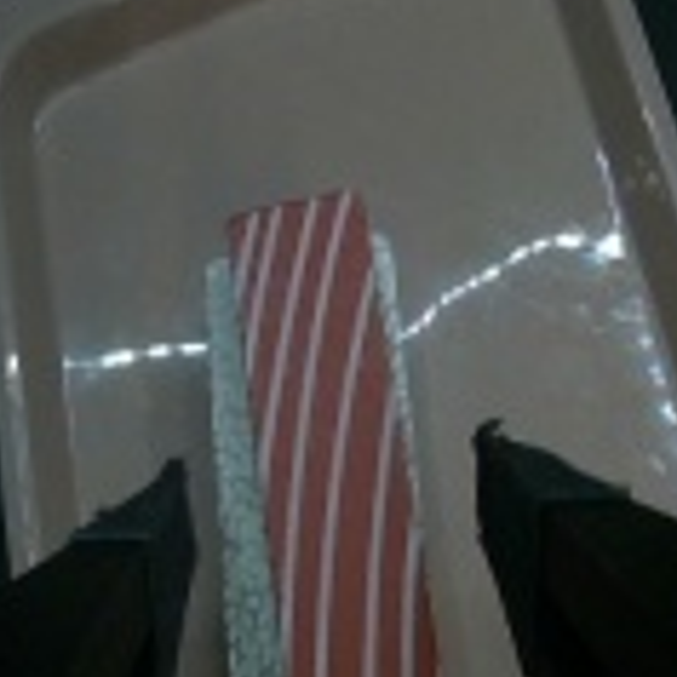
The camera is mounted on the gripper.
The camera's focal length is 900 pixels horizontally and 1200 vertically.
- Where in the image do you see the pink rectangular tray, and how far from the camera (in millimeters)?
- (100, 129), 210 millimetres
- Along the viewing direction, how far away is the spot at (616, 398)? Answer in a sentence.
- In camera coordinates, the spot at (616, 398) has a depth of 194 millimetres.
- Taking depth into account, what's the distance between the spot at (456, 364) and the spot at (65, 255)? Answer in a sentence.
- The straight-line distance between the spot at (456, 364) and the spot at (65, 255) is 89 millimetres.
